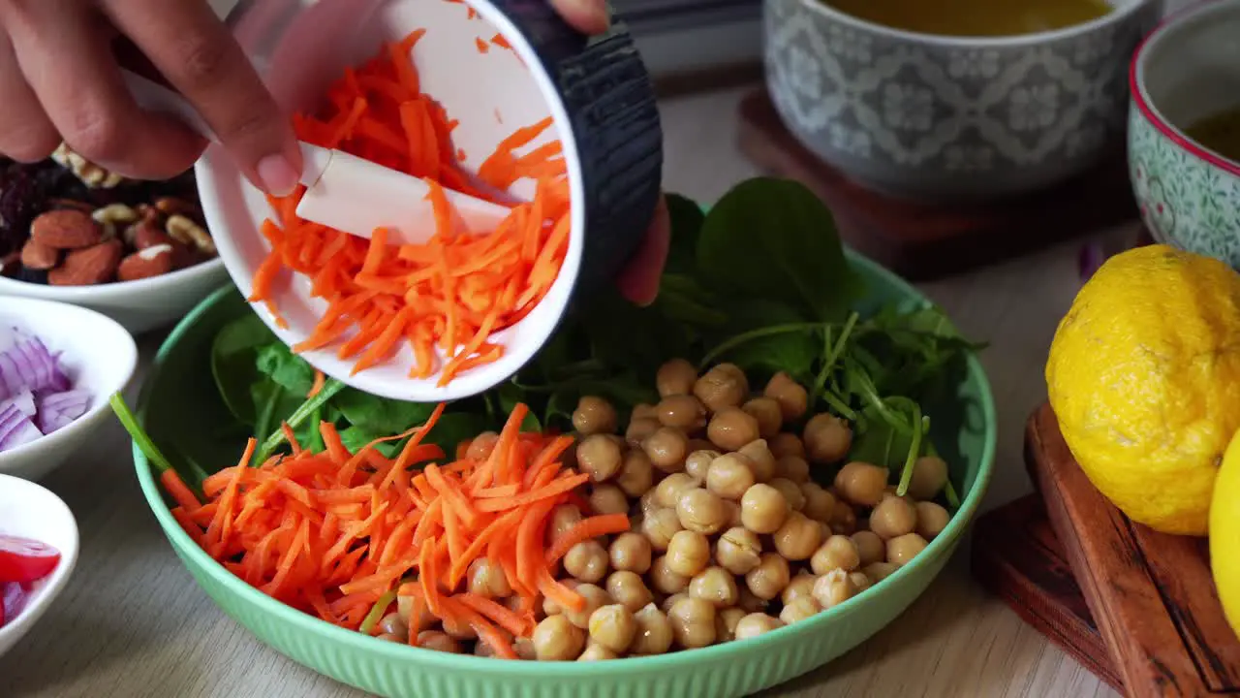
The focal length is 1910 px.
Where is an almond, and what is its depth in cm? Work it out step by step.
Pixel: (88, 265)
Opposite edges: (47, 282), (124, 248)
Apparent size = √((124 - 47)² + (282 - 248)²) = 84 px
Real size ≈ 2.5 cm
Distance = focal length · real size / apparent size = 1910 · 2.5 / 84 = 56.8 cm
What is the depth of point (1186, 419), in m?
0.447
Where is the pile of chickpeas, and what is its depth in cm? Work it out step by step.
Pixel: (708, 523)
Opposite edges: (381, 622), (937, 459)
Apparent size = √((937 - 381)² + (622 - 459)²) = 579 px
Real size ≈ 14.9 cm
Distance = focal length · real size / apparent size = 1910 · 14.9 / 579 = 49.2 cm
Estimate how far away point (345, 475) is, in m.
0.508
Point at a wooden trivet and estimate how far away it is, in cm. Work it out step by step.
Pixel: (937, 222)
Opposite edges: (747, 155), (1133, 219)
Apparent size = √((1133 - 747)² + (219 - 155)²) = 391 px
Real size ≈ 13.1 cm
Distance = focal length · real size / apparent size = 1910 · 13.1 / 391 = 64.0 cm
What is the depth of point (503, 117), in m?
0.530
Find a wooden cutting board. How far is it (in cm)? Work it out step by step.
Pixel: (1039, 582)
Opposite edges: (990, 512), (1121, 690)
Apparent size = √((1121 - 990)² + (690 - 512)²) = 221 px
Real size ≈ 5.8 cm
Distance = focal length · real size / apparent size = 1910 · 5.8 / 221 = 50.1 cm
